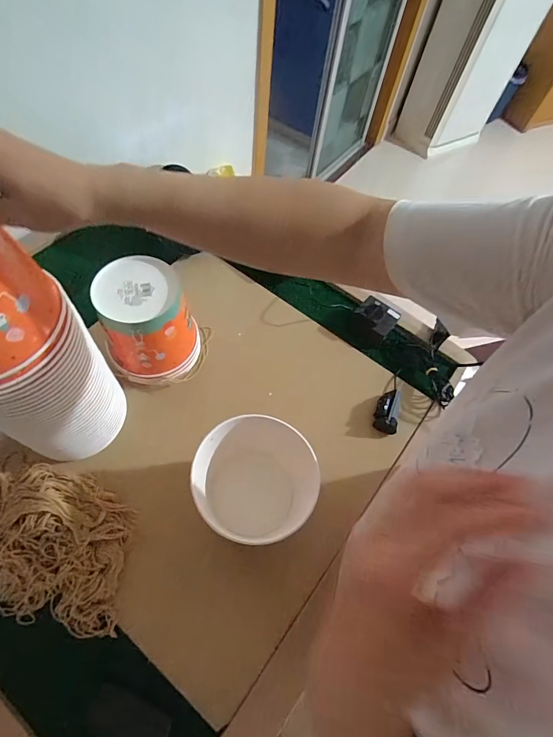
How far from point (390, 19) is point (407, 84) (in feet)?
1.731

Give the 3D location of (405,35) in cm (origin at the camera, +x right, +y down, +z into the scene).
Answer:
(68.9, -178.7, 207.4)

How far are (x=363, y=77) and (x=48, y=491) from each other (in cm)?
219.5

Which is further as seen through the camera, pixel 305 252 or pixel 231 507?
pixel 231 507

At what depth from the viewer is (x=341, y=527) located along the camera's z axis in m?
0.586

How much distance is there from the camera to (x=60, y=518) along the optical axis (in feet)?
1.636

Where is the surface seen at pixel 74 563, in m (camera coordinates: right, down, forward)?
(-0.269, 0.261, 0.469)

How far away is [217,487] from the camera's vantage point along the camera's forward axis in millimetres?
573

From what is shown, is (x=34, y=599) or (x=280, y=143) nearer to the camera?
(x=34, y=599)

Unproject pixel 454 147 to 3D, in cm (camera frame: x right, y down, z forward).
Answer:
(111.1, -137.9, 240.5)

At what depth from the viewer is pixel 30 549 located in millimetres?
480

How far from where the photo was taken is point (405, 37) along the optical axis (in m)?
2.074

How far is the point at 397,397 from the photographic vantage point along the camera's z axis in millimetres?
684

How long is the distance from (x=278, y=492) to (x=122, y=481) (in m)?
0.245

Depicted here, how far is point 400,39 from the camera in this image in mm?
2025

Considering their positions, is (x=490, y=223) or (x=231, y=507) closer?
(x=490, y=223)

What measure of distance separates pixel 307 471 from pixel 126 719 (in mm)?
388

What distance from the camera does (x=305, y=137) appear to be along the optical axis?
225.6 centimetres

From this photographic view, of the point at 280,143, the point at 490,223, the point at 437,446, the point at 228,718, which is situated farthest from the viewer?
the point at 280,143

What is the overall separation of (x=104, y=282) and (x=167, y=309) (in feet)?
0.339

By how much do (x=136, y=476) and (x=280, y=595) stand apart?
28.3cm

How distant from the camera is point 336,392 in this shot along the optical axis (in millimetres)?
781

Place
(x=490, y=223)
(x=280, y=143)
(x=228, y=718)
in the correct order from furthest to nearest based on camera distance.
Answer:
(x=280, y=143), (x=228, y=718), (x=490, y=223)
